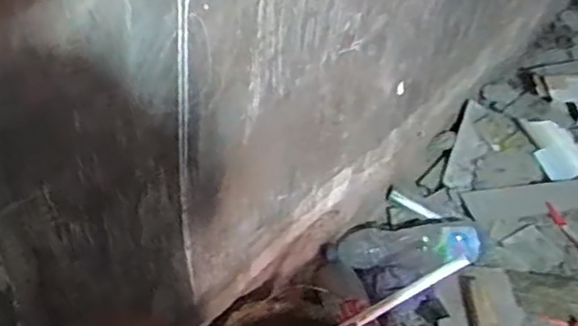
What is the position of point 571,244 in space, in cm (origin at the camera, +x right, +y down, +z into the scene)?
(61.5, 17.8, 140.7)

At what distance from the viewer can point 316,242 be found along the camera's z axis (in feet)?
3.994

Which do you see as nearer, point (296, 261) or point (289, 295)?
point (289, 295)

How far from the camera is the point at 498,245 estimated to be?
4.545 ft

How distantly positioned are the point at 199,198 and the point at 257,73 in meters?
0.164

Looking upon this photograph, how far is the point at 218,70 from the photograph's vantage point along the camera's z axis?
24.37 inches

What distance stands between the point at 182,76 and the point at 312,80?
26.0cm

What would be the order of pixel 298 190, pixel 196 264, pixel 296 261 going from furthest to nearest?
pixel 296 261 > pixel 298 190 > pixel 196 264

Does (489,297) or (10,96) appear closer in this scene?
(10,96)

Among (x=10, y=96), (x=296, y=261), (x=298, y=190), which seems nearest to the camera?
(x=10, y=96)

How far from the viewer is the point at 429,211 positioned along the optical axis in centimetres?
146.1

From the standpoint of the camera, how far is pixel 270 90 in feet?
2.392

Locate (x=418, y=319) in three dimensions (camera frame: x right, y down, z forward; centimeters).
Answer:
(24.9, 30.4, 121.8)

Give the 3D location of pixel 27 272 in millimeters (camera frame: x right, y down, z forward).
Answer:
(-267, 112, 591)

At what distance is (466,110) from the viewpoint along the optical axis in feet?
5.374

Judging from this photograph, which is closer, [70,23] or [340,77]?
[70,23]

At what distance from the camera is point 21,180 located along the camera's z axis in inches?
18.70

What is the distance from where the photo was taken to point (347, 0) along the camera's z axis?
0.766 m

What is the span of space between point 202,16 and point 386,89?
20.61 inches

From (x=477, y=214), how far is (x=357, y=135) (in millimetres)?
559

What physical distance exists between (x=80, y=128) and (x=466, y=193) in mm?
1140

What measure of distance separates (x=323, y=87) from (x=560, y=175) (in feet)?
3.200

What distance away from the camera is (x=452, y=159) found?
5.030 ft
